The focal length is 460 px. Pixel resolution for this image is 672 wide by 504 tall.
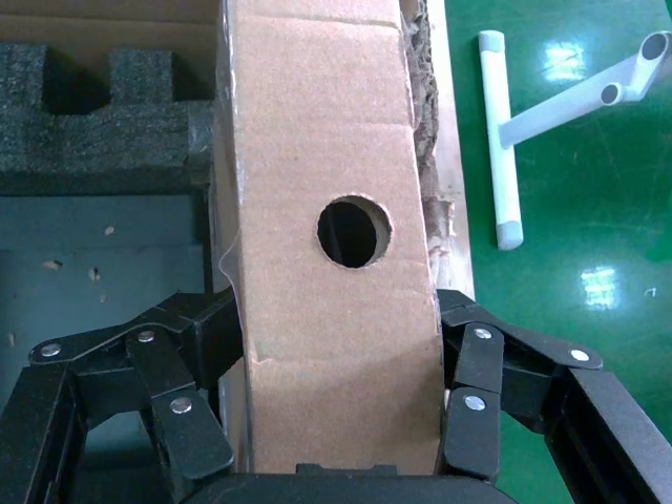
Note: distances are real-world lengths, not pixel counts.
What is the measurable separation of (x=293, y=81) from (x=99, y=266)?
32.0 centimetres

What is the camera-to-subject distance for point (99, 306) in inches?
14.64

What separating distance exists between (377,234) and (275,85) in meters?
0.05

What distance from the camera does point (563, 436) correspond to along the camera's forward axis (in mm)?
106

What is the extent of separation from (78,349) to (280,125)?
7.4cm

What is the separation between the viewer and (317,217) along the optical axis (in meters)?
0.12

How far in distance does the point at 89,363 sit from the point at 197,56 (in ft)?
0.78

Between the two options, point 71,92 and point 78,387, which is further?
point 71,92

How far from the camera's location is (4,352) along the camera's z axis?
0.35 m

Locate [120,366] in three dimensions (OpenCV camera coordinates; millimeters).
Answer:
(-49, 26, 100)

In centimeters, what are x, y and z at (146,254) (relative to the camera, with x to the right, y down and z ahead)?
(-16.4, 0.2, 38.4)

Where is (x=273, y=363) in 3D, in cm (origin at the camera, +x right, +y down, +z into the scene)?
(-1.5, 2.7, 11.0)

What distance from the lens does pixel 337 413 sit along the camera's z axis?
11.3cm

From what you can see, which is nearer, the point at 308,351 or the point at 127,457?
the point at 308,351

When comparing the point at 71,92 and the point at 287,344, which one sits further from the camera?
the point at 71,92

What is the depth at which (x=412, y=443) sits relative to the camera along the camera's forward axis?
0.12 metres

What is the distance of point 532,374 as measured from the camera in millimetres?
110

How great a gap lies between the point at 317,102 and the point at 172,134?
160 millimetres

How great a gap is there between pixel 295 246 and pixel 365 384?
0.04 m

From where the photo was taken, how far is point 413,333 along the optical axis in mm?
121

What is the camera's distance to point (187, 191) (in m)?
0.36
